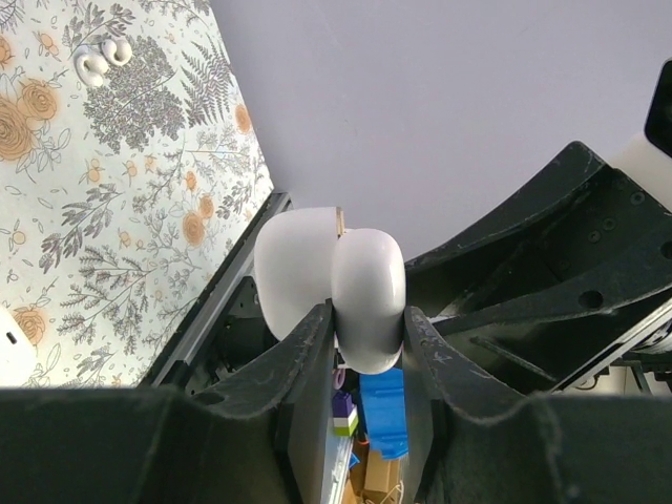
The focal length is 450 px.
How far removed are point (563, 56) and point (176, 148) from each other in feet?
1.683

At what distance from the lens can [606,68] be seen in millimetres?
586

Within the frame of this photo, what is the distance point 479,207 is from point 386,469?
114.89 inches

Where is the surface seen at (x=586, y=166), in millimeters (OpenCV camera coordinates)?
(108, -37, 186)

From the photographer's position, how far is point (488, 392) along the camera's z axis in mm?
75

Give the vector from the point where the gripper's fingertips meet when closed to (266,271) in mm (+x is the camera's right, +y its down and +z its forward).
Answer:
(-33, -14, 2)

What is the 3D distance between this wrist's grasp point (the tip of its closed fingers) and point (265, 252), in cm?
3.8

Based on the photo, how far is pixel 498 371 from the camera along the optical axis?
187mm

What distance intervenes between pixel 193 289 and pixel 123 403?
1.675 feet

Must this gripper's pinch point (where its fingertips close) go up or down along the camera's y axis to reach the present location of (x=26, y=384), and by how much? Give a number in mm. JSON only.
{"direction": "down", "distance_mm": 73}

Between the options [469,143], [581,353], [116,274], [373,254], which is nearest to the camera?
[373,254]

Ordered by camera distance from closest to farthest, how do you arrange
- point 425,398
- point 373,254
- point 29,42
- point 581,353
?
point 425,398
point 373,254
point 581,353
point 29,42

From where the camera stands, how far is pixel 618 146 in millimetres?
639

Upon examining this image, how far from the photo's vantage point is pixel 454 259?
18.7 centimetres

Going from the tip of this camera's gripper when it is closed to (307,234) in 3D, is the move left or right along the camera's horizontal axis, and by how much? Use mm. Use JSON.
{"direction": "left", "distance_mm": 19}

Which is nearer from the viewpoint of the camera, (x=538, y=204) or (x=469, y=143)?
(x=538, y=204)

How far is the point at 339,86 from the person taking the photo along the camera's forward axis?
67.3 centimetres

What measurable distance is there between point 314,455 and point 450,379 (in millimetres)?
35

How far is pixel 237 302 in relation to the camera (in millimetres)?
589

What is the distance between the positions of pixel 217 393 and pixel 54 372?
1.120 feet

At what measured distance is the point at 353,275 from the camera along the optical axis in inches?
5.11

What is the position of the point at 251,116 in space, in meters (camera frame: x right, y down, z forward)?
(-0.127, -0.206, 0.699)

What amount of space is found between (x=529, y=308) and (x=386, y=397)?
80.6cm

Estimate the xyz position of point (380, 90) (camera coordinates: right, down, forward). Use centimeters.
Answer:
(6.7, -23.8, 66.5)

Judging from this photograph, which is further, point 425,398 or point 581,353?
point 581,353

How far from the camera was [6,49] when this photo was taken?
0.342m

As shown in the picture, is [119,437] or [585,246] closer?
[119,437]
